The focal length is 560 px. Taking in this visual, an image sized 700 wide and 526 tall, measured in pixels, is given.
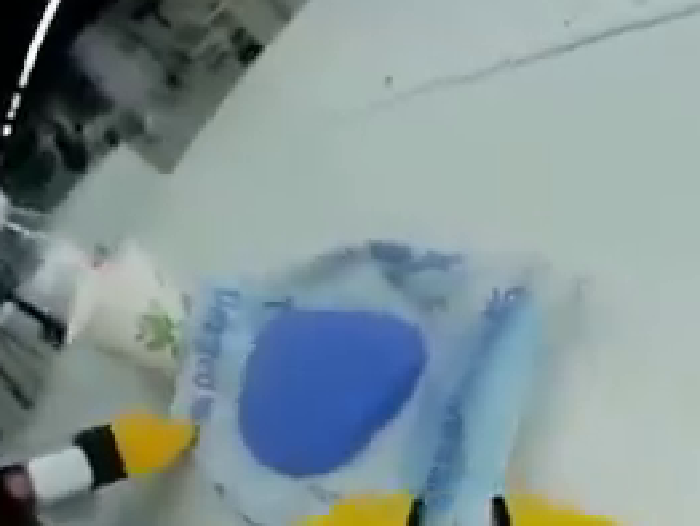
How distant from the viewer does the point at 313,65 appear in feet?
2.04

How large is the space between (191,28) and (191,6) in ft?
0.66

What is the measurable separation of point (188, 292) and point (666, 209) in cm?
36.9

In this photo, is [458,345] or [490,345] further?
[458,345]

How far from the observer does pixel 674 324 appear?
0.470ft

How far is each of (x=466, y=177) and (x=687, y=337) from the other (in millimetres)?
147

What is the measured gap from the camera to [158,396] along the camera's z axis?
0.37 meters

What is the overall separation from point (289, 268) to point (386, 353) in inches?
4.99

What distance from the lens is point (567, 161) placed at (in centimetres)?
22.0

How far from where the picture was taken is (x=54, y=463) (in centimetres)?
23.8

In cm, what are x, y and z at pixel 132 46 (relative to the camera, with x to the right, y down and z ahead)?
(-208.2, -194.5, 469.5)

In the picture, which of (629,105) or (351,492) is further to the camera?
(629,105)

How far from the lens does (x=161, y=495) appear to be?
0.954 feet

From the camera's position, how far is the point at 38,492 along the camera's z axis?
22.8cm

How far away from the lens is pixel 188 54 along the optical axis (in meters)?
4.79

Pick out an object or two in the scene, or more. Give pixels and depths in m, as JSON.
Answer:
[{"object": "long white ruler-like strip", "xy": [554, 36], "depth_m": 0.288}]

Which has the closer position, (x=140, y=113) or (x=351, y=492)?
(x=351, y=492)

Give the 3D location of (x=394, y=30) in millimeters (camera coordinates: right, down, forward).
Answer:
(36, -217, 496)
